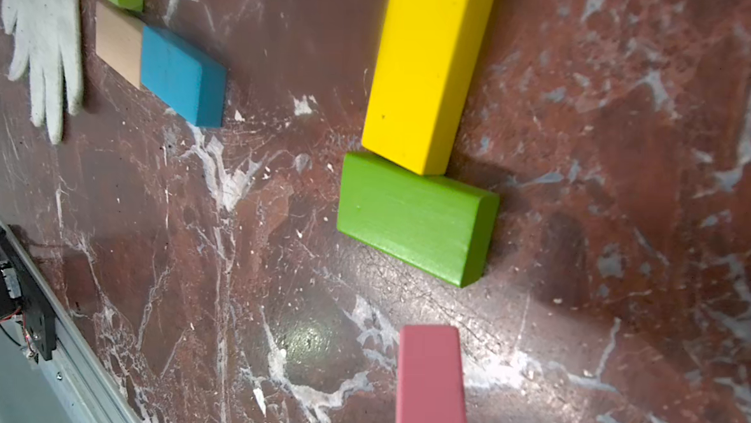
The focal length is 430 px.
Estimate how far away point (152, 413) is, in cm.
36.0
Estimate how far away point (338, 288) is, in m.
0.200
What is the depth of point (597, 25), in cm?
11.9
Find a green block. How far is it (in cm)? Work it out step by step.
Position in the image: (426, 220)
Edge pixels: (399, 258), (427, 176)
Span in pixels = √((427 - 399)² + (258 - 176)²) = 87 px
True span ≈ 2.9 cm
Depth = focal length · true span / span in pixels = 430 · 2.9 / 87 = 14.3 cm
